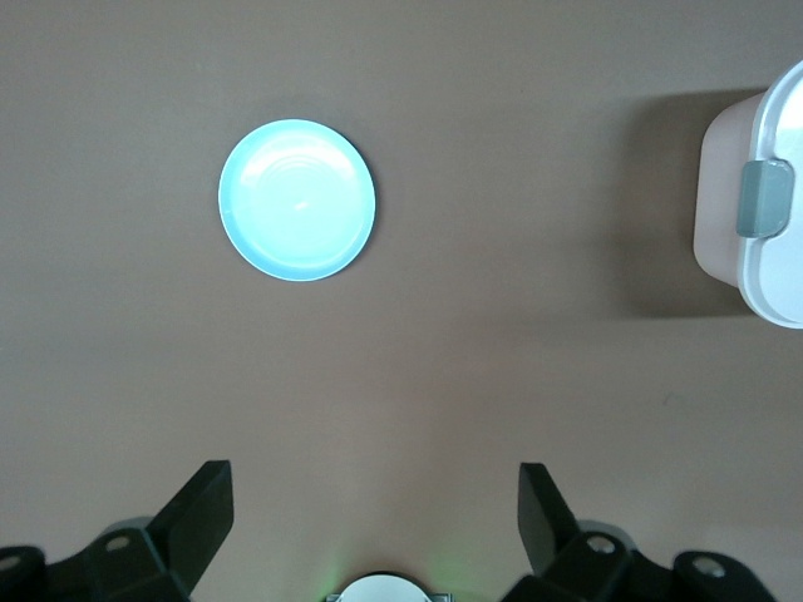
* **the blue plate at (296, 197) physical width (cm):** 18.3
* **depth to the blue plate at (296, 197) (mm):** 574
